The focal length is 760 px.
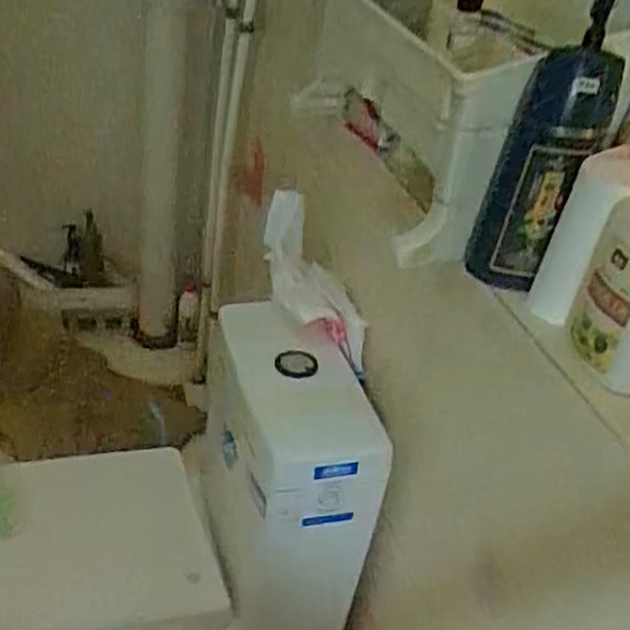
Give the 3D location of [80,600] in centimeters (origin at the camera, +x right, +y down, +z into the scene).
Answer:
(-31.5, 38.4, 96.3)

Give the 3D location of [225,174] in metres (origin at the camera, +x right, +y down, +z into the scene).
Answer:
(-0.181, -0.273, 1.546)

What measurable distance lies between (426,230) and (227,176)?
84.7cm

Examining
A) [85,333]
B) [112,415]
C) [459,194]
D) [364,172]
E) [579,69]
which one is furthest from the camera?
[85,333]

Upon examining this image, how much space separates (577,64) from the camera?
0.683 metres

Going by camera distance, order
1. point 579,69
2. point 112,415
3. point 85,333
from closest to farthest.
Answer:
point 579,69, point 112,415, point 85,333

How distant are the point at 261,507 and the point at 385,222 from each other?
39.0 centimetres

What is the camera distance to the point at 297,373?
100.6 cm

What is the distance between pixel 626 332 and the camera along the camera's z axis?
618 millimetres

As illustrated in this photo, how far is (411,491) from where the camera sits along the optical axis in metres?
1.009

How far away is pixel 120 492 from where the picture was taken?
3.590 ft

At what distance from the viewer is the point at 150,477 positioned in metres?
1.117

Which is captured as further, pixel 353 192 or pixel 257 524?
pixel 353 192

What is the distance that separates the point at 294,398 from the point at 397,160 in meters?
0.322

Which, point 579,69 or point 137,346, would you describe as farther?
point 137,346

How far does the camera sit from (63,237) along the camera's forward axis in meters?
1.854

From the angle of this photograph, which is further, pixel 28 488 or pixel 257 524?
pixel 28 488

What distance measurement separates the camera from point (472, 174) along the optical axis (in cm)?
76.2

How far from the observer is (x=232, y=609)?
38.44 inches

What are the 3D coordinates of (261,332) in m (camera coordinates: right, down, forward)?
(-0.079, 0.027, 1.113)

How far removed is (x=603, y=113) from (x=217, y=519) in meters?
0.618

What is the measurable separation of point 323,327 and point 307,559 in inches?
12.31

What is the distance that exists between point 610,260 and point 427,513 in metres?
0.441
